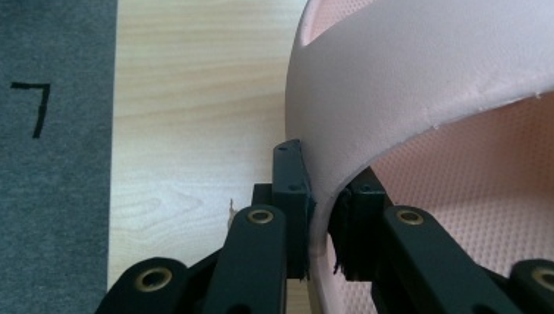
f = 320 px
Between the spot at <130, 19> and the spot at <46, 143>, the one that comes first in depth is the spot at <130, 19>.
The depth at the spot at <72, 239> is 78.2 cm.
Of the spot at <421, 119> and the spot at <44, 223>, the one nearer the lens is the spot at <421, 119>.
From the camera's viewpoint, the farther of the spot at <3, 85> and the spot at <434, 99> is the spot at <3, 85>.
